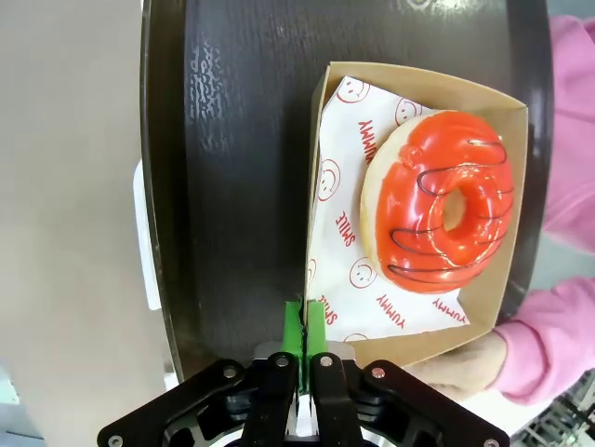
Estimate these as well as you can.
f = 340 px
**Give me the range from the camera to the spot at [38, 392]. In millimetres, please.**
approx. 343 millimeters

**Estimate how far from the lens the spot at [100, 105] is. In millimetres, please.**
approx. 291 millimeters

**How far into the scene is the spot at [353, 264], counting from the camera? In millimetres, please.**
approx. 172 millimeters

**From this vantage point, how far off is the spot at [58, 303]? In millimetres, please.**
approx. 328 millimeters

**When you look at this photo, can you tell me which of the two, the spot at [231, 389] or the spot at [24, 305], is positioned farther away from the camera that took it?**
the spot at [24, 305]

